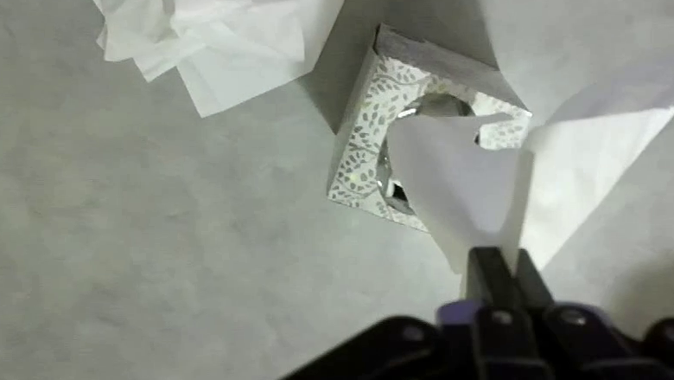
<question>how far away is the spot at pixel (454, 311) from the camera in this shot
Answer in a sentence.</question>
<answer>From where the picture was taken, the spot at pixel (454, 311) is about 14 cm away.</answer>
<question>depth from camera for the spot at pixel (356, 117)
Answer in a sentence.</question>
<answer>The spot at pixel (356, 117) has a depth from the camera of 44 cm.</answer>
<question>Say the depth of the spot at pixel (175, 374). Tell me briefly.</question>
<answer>The depth of the spot at pixel (175, 374) is 71 cm.</answer>
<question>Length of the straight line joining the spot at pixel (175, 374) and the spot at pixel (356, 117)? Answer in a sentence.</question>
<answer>The estimated distance from the spot at pixel (356, 117) to the spot at pixel (175, 374) is 42 cm.</answer>
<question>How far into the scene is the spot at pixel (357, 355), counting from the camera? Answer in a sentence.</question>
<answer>Seen from the camera, the spot at pixel (357, 355) lies at a depth of 11 cm.</answer>
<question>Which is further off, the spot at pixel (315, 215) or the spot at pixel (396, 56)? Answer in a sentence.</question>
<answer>As for the spot at pixel (315, 215) and the spot at pixel (396, 56), the farther away is the spot at pixel (315, 215).</answer>
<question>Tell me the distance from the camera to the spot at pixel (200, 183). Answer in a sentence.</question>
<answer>The spot at pixel (200, 183) lies at roughly 61 cm from the camera.</answer>
